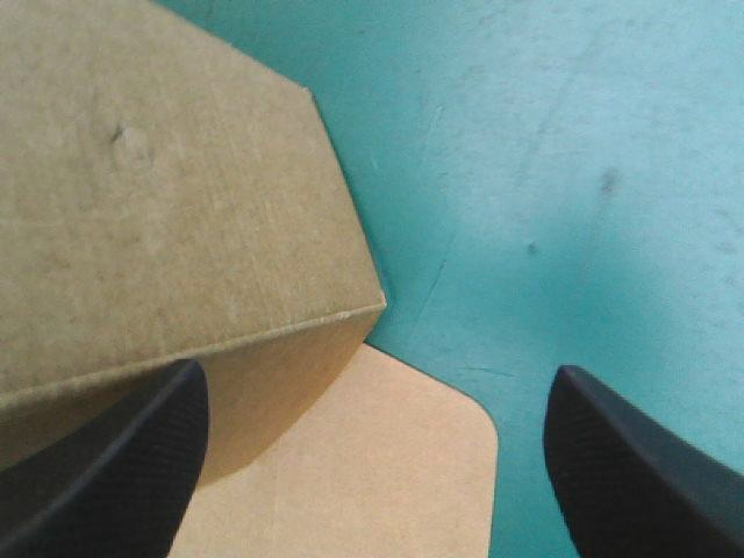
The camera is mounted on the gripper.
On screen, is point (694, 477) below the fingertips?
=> yes
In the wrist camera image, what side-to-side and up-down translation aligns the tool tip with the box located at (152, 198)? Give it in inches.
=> 2.1 inches to the left and 1.5 inches up
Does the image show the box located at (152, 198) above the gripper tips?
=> yes
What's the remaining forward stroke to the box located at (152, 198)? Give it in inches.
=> roughly 1.1 inches
